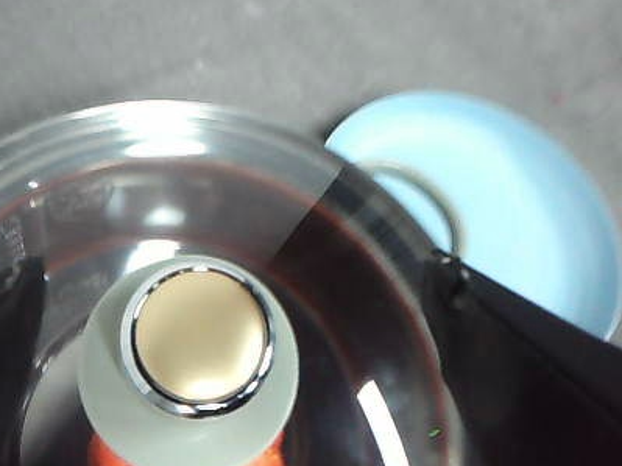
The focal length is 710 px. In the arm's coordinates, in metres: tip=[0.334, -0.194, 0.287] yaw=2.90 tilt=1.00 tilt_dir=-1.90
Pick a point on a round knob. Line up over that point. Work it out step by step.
Round knob: at (197, 340)
Where the gripper would land: (198, 401)
Gap right in the picture: about -0.001 m
Gap up in the picture: about 0.016 m
Picture right, in the arm's axes = (cos(yaw), sin(yaw)) = (cos(2.90), sin(2.90)) = (-0.971, 0.239)
Picture up, in the arm's axes = (-sin(yaw), cos(yaw)) = (-0.239, -0.971)
Move = gap right * picture right + gap up * picture up = -0.001 * (-0.971, 0.239) + 0.016 * (-0.239, -0.971) = (-0.003, -0.016) m
Target = tip + move = (0.334, -0.194) + (-0.003, -0.016) = (0.331, -0.210) m
Distance to move = sqrt((-0.003)^2 + (-0.016)^2) = 0.016 m
Lined up already (within 0.02 m)? 0.016 < 0.02, so yes
